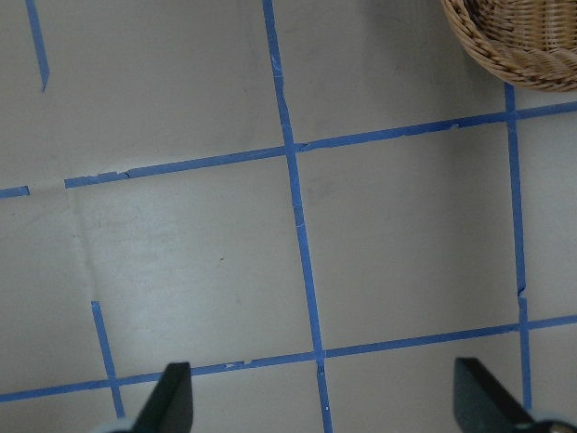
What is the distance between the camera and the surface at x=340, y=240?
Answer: about 478 mm
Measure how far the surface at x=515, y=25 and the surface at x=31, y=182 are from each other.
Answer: about 530 mm
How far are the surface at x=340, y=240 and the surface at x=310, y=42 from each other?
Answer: about 211 mm
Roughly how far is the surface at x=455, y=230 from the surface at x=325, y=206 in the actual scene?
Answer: about 146 mm
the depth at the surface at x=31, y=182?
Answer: about 471 mm
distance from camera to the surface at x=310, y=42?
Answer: about 442 mm
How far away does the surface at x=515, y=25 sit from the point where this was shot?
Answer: about 426 mm
